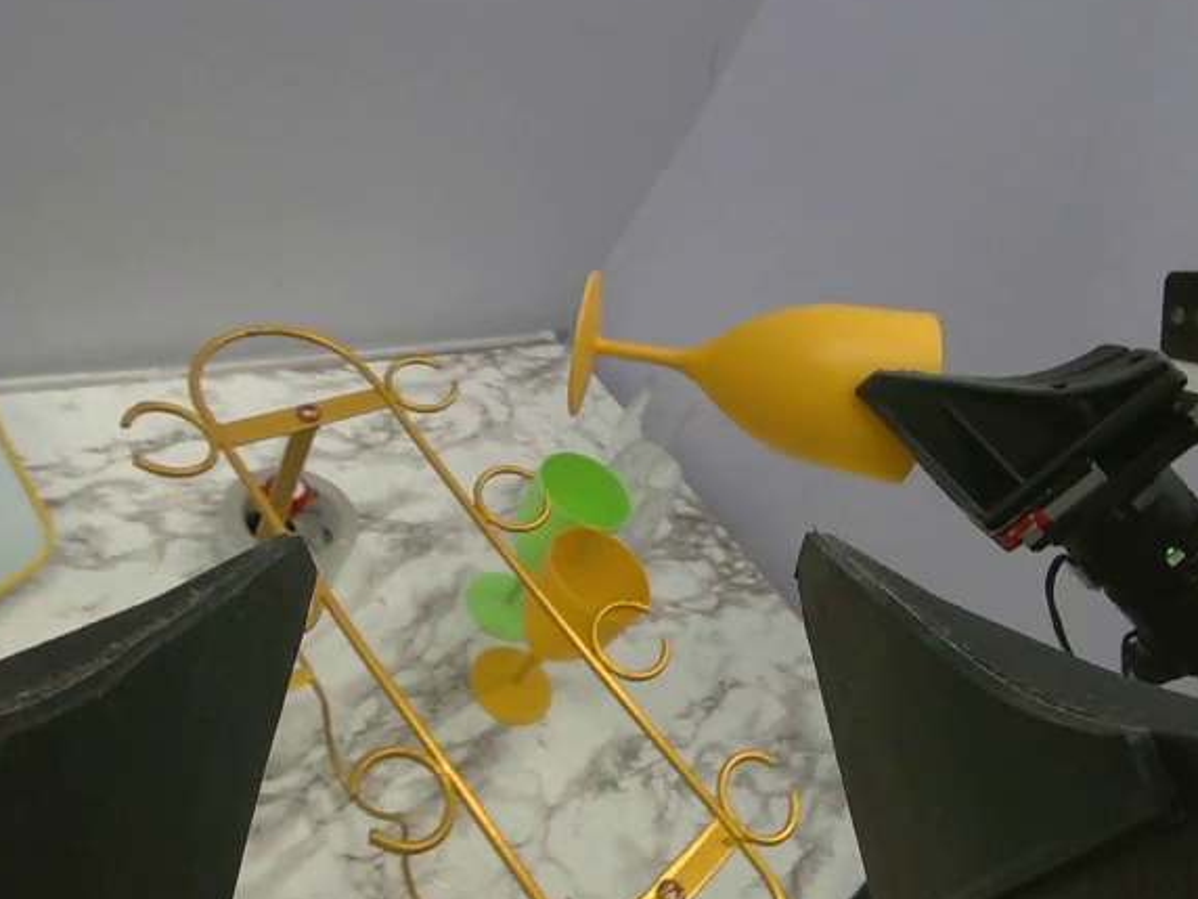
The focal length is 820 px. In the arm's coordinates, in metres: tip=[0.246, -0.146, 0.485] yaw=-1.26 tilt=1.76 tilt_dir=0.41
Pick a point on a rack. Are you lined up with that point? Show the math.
Rack: at (725, 837)
Where the gripper would land if it went straight down: below the picture
Offset right in the picture ≈ 0.133 m
Offset up in the picture ≈ 0.039 m
Picture right, in the arm's axes = (cos(yaw), sin(yaw)) = (cos(-1.26), sin(-1.26)) = (0.306, -0.952)
Picture up, in the arm's axes = (-sin(yaw), cos(yaw)) = (0.952, 0.306)
Move = offset right × picture right + offset up × picture up = 0.133 × (0.306, -0.952) + 0.039 × (0.952, 0.306) = (0.078, -0.115) m
Goal = tip + move = (0.246, -0.146) + (0.078, -0.115) = (0.324, -0.261) m
Distance to move = √(0.078² + (-0.115)²) = 0.139 m
Lined up (within 0.02 m)? 0.139 ≥ 0.02, so no
